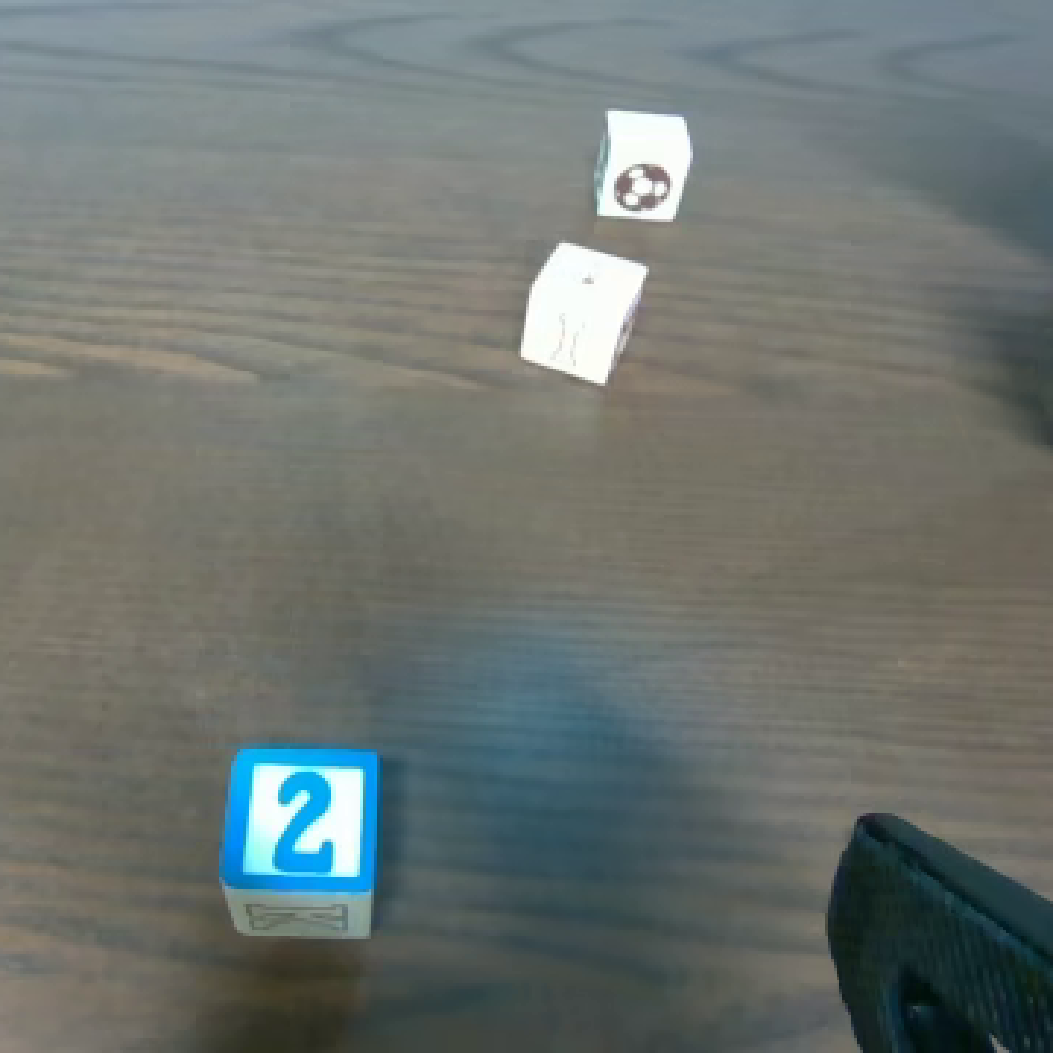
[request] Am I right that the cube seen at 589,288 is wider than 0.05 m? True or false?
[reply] False.
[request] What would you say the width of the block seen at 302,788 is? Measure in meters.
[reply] 0.029 m.
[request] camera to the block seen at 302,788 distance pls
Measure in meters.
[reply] 0.190 m.
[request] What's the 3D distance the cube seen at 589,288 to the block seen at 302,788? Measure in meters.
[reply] 0.184 m.
